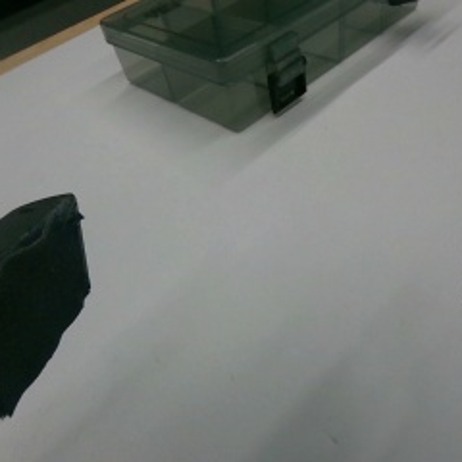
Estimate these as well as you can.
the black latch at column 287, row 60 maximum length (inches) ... 1.5
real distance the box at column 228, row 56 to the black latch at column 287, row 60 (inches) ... 1.5
